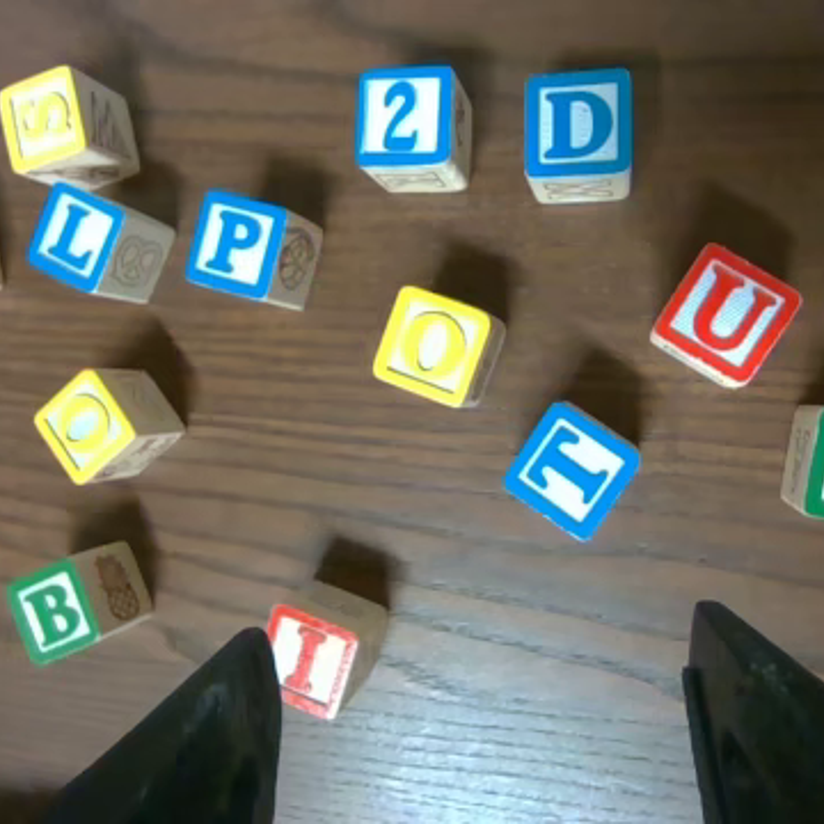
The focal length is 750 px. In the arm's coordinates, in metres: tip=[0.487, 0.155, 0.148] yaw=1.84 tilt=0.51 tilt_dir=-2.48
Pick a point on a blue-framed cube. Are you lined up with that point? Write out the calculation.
Blue-framed cube: at (577, 461)
Where the gripper would land: (560, 534)
Offset right in the picture ≈ 0.008 m
Offset up in the picture ≈ 0.025 m
Picture right, in the arm's axes = (cos(yaw), sin(yaw)) = (cos(1.84), sin(1.84)) = (-0.266, 0.964)
Picture up, in the arm's axes = (-sin(yaw), cos(yaw)) = (-0.964, -0.266)
Move = offset right × picture right + offset up × picture up = 0.008 × (-0.266, 0.964) + 0.025 × (-0.964, -0.266) = (-0.026, 0.001) m
Target = tip + move = (0.487, 0.155) + (-0.026, 0.001) = (0.461, 0.156) m
Length of the move = √((-0.026)² + 0.001²) = 0.026 m
Lined up (within 0.02 m)? 0.026 ≥ 0.02, so no
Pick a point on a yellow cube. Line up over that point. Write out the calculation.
Yellow cube: at (447, 335)
Where the gripper would land: (560, 534)
Offset right in the picture ≈ -0.031 m
Offset up in the picture ≈ 0.061 m
Picture right, in the arm's axes = (cos(yaw), sin(yaw)) = (cos(1.84), sin(1.84)) = (-0.266, 0.964)
Picture up, in the arm's axes = (-sin(yaw), cos(yaw)) = (-0.964, -0.266)
Move = offset right × picture right + offset up × picture up = -0.031 × (-0.266, 0.964) + 0.061 × (-0.964, -0.266) = (-0.051, -0.046) m
Target = tip + move = (0.487, 0.155) + (-0.051, -0.046) = (0.436, 0.109) m
Length of the move = √((-0.051)² + (-0.046)²) = 0.069 m
Lined up already (within 0.02 m)? 0.069 ≥ 0.02, so no
